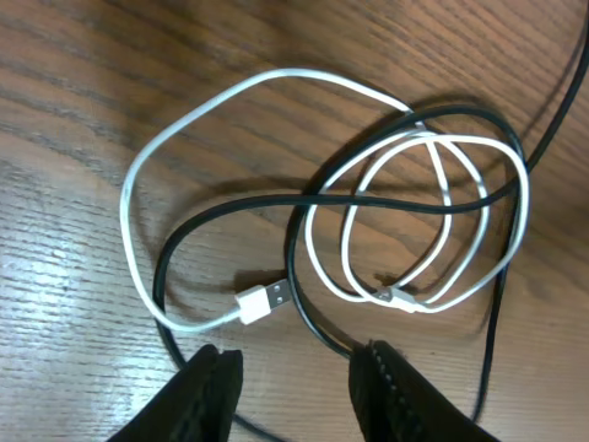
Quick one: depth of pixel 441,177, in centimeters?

20.7 centimeters.

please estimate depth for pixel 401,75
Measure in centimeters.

18.3 centimeters.

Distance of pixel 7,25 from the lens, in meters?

0.126 meters.

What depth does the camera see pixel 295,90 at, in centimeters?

16.7 centimeters.

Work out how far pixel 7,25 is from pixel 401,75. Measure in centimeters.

15.2 centimeters.

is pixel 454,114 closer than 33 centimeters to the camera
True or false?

True.

